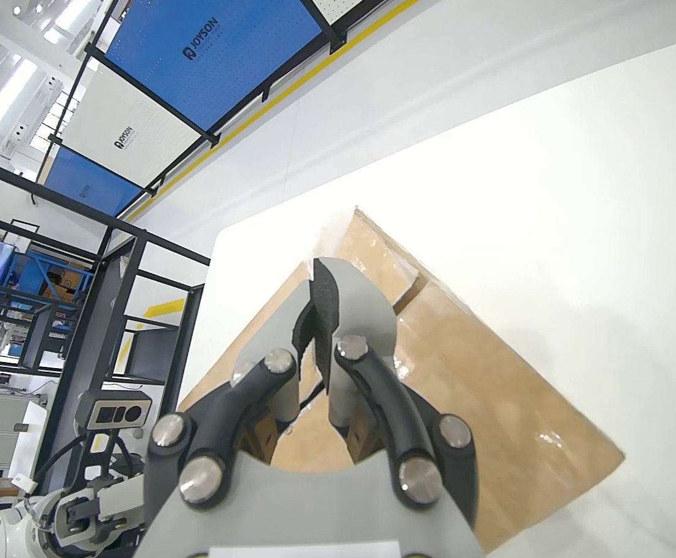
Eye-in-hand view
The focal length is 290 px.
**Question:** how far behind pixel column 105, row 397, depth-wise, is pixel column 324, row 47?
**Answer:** Approximately 1.606 m.

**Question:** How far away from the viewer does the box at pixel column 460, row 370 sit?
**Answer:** Approximately 0.165 m.

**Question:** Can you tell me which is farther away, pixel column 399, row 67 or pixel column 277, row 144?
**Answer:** Pixel column 277, row 144.

